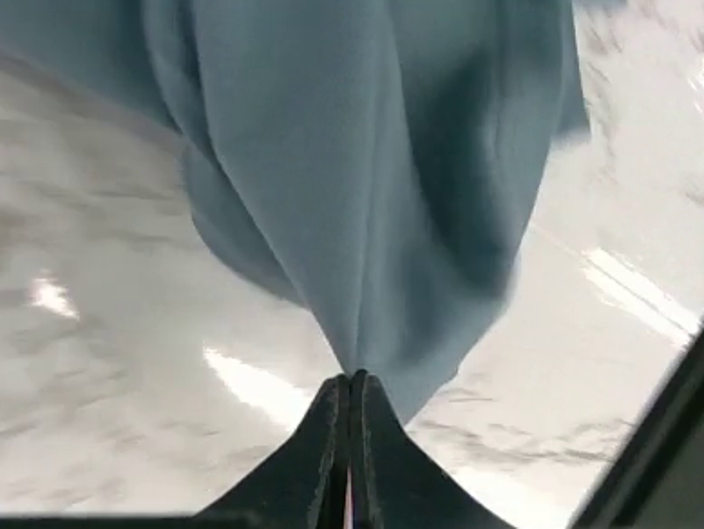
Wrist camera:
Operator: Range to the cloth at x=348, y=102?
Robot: About 23.3cm
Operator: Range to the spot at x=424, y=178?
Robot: About 28.3cm
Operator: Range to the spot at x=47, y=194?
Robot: About 25.0cm
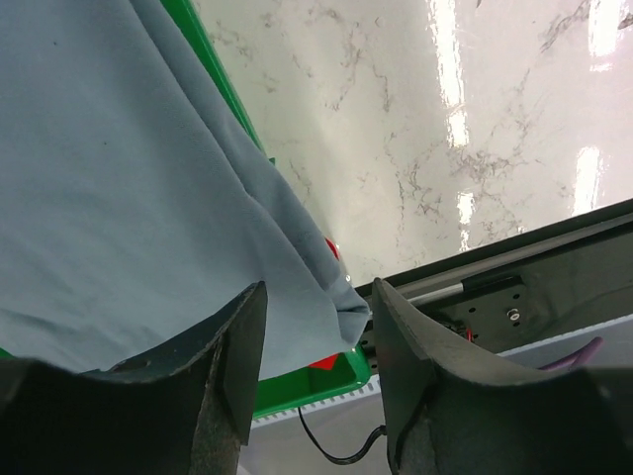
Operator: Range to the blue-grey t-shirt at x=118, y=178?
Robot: About 15.2cm
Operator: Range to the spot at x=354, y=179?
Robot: About 26.3cm
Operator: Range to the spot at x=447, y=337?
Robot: About 9.1cm
